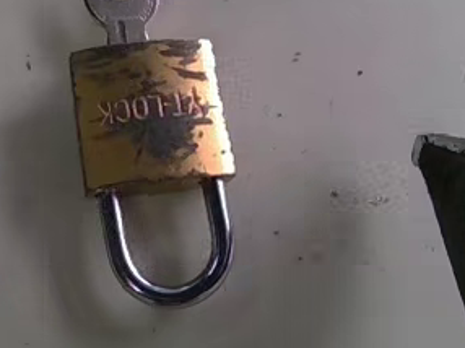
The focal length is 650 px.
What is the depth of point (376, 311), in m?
0.11
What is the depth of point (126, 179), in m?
0.10
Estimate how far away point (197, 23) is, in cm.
11.8
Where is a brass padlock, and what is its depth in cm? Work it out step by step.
Location: (150, 109)
Edge pixels: (80, 142), (224, 123)
Apparent size = √((224 - 80)² + (142 - 123)²) = 145 px
Actual size ≈ 2.3 cm
Distance = focal length × actual size / apparent size = 650 × 2.3 / 145 = 10.3 cm
